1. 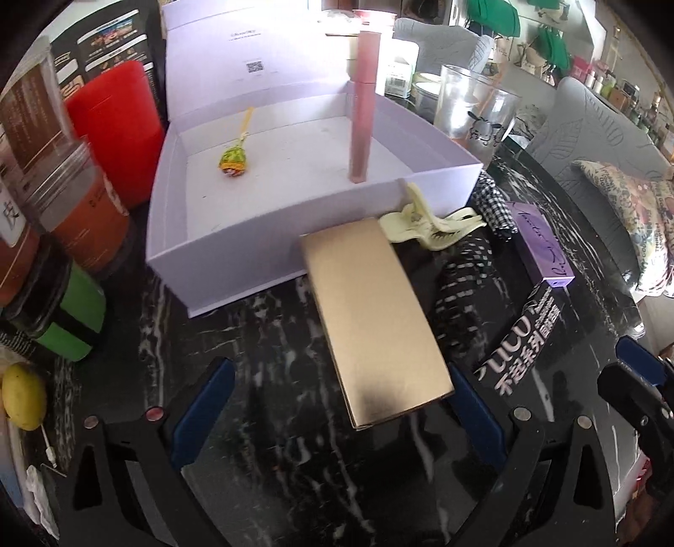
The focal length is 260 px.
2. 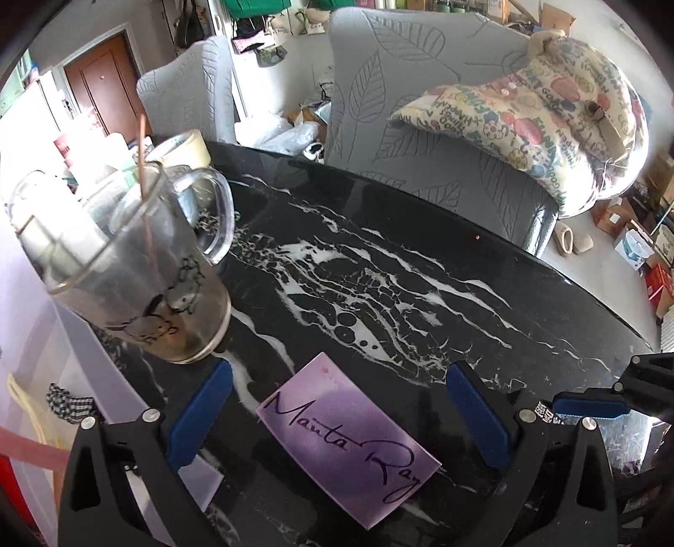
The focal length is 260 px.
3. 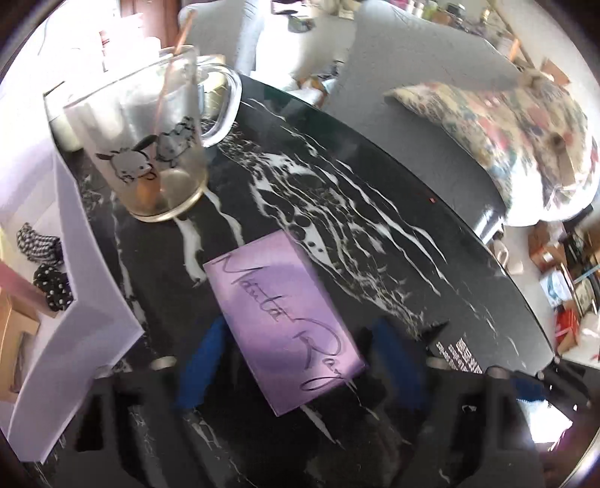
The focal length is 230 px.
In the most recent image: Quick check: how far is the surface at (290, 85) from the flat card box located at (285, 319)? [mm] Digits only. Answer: 1990
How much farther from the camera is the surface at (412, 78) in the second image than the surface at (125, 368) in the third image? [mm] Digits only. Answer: 195
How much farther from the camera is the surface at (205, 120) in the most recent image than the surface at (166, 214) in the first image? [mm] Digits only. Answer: 77
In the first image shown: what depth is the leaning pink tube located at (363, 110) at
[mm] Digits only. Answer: 154
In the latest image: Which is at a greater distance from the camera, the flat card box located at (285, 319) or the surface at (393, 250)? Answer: surface at (393, 250)
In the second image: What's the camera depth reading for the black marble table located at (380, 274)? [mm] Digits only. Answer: 179
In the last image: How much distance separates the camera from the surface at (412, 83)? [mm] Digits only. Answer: 272
